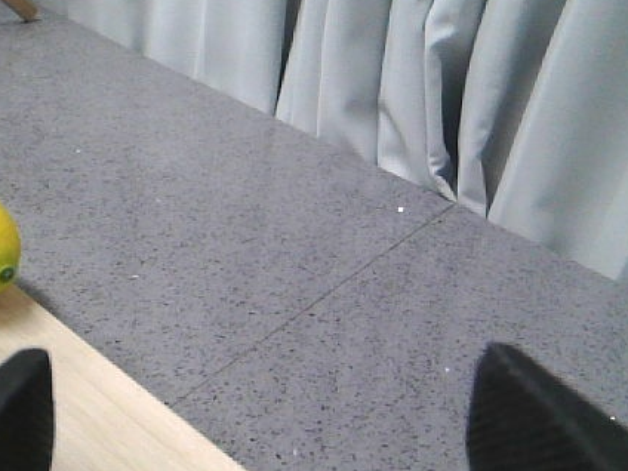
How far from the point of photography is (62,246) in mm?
472

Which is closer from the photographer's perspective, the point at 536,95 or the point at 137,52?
the point at 536,95

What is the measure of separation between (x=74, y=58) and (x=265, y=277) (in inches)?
15.60

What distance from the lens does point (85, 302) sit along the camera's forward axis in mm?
431

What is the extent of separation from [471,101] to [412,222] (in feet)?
0.342

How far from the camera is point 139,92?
27.37 inches

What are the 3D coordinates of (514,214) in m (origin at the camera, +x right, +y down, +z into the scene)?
(0.159, -0.018, 0.589)

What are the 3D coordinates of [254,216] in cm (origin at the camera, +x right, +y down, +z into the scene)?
(-4.5, -1.4, 54.5)

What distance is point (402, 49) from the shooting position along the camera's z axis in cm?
58.4

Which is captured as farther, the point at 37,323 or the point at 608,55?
the point at 608,55

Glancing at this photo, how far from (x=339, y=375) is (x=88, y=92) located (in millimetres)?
405

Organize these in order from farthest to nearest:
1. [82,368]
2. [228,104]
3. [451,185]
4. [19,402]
[228,104] > [451,185] > [82,368] > [19,402]

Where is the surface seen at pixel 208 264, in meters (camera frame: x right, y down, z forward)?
(-0.071, 0.019, 0.485)

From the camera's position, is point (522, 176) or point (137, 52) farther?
point (137, 52)

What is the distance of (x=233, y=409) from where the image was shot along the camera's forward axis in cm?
38.4

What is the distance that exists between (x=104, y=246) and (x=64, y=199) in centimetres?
6.6

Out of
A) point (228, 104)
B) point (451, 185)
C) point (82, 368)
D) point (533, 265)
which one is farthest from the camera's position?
point (228, 104)

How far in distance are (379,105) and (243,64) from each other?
0.152m

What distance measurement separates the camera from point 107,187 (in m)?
0.544

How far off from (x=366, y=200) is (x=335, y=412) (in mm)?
237

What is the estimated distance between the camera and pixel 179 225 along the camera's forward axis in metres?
0.517

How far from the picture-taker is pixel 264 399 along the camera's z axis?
15.53 inches

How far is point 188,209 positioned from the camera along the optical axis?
53.8cm
